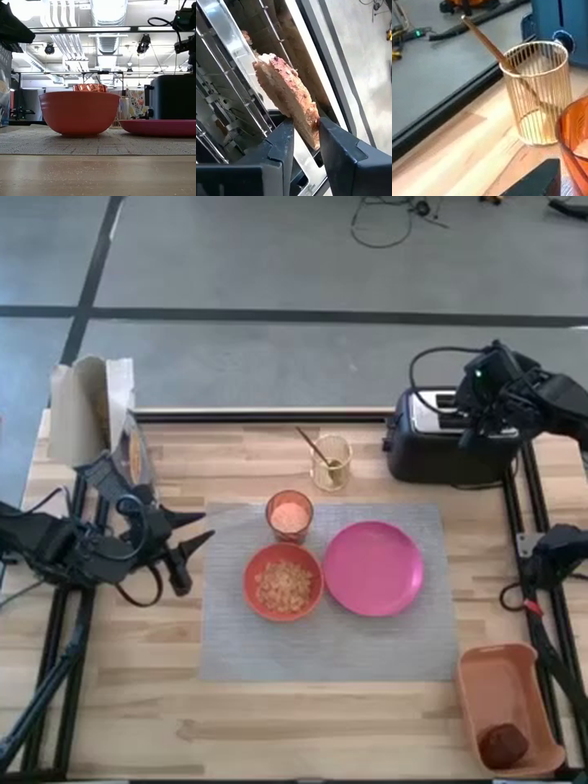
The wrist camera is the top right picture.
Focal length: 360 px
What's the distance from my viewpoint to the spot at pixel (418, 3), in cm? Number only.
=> 386
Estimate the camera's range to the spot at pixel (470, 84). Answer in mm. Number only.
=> 557
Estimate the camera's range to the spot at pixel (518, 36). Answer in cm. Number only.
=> 286
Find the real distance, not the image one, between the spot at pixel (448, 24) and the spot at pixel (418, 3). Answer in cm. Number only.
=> 75
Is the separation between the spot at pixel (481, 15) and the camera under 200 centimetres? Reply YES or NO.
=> NO
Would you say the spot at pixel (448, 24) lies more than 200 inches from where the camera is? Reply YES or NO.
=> NO
